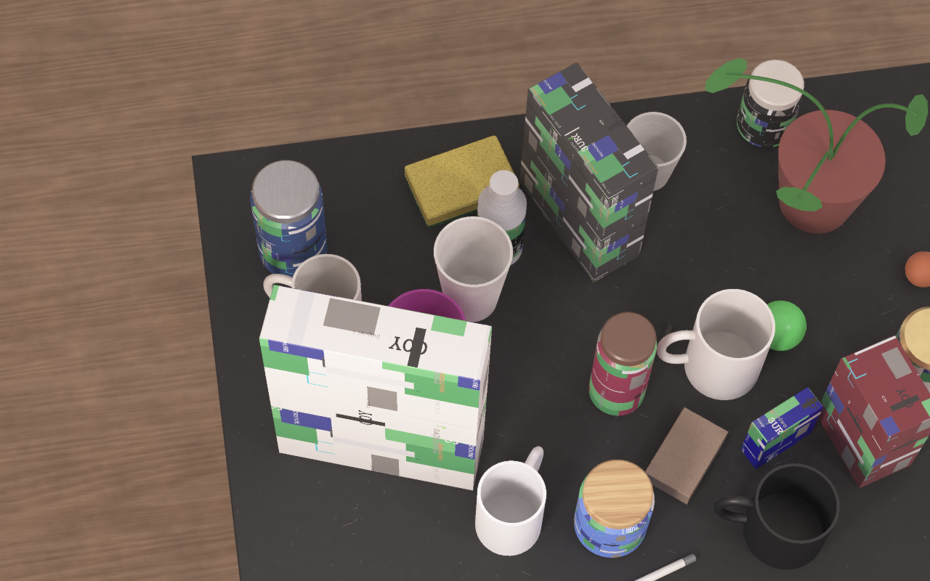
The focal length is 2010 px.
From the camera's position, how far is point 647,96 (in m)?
3.166

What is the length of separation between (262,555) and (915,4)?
1.669m

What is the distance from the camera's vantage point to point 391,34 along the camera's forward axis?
126.24 inches

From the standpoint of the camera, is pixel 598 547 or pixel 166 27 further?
pixel 166 27

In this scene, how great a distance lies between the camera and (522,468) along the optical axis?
80.24 inches

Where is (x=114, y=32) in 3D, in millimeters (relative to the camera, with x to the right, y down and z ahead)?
(-558, -411, 3198)

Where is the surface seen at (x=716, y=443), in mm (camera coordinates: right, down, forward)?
(267, 162, 2125)

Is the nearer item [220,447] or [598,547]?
[598,547]

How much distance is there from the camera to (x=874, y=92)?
2343 millimetres

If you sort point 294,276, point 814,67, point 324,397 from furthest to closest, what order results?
point 814,67
point 294,276
point 324,397

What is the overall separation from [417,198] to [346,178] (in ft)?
0.296

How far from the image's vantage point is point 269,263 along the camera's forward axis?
220.1 cm

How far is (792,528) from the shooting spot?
210.5 centimetres

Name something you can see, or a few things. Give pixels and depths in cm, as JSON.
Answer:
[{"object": "box", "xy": [781, 428], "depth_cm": 207.2}]

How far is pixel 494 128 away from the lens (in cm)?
231.2

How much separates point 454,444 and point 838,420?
0.415 m

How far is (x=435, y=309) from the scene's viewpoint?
215.2 cm

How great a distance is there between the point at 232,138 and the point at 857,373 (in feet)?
4.486
